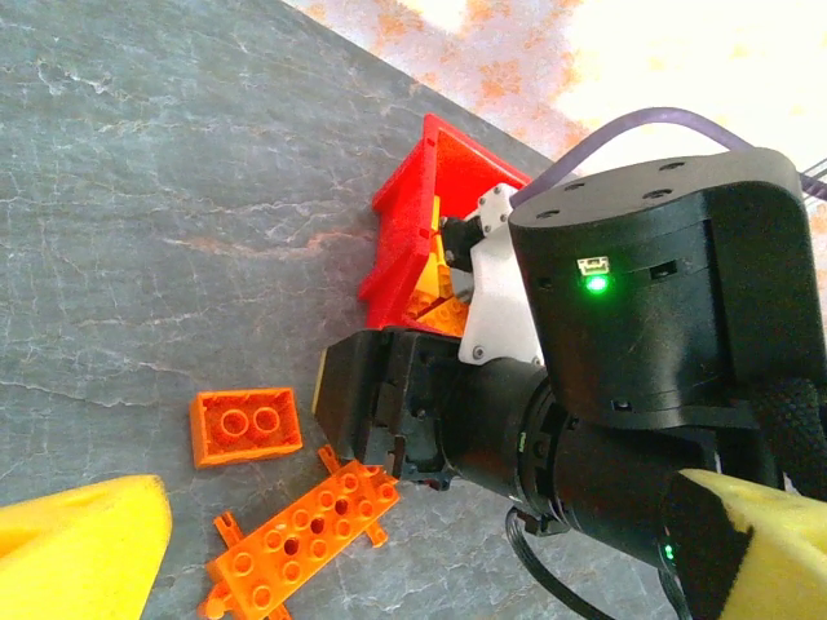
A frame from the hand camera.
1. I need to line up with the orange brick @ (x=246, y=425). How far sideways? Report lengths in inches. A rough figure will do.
Should be 3 in left.
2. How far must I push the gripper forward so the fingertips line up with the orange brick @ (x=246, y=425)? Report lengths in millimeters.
The orange brick @ (x=246, y=425) is 126 mm ahead.
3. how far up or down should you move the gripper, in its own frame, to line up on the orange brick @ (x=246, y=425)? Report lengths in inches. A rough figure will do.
The gripper should go 3 in down.
